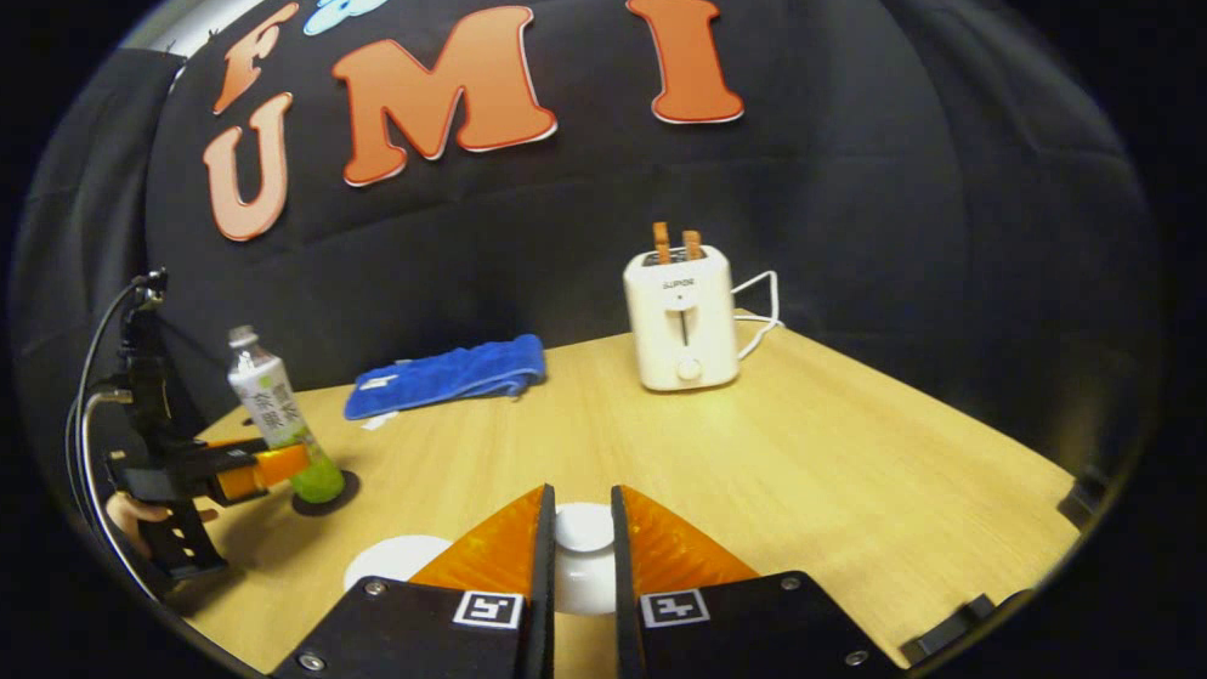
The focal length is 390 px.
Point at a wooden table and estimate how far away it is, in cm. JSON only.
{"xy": [829, 454], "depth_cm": 25.7}
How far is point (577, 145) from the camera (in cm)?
58.3
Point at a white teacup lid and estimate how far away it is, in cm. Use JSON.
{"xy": [585, 535], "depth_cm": 11.5}
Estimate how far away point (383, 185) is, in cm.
57.8
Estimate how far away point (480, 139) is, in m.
0.56
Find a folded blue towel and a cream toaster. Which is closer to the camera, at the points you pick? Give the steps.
Folded blue towel: pixel (446, 374), depth ≈ 59.8 cm
Cream toaster: pixel (683, 321), depth ≈ 42.4 cm
Depths: 42.4 < 59.8
Answer: cream toaster
